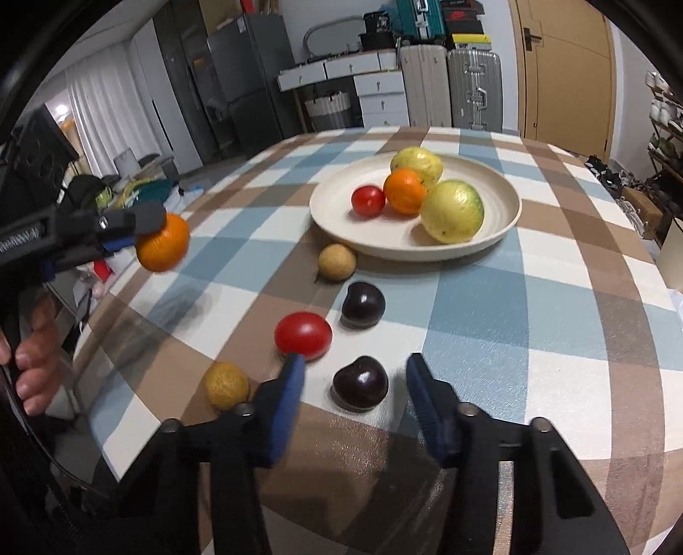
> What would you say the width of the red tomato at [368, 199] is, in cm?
3 cm
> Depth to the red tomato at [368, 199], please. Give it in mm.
229 mm
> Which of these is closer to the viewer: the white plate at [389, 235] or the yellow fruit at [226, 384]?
The yellow fruit
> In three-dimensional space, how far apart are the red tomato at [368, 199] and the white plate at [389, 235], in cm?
4 cm
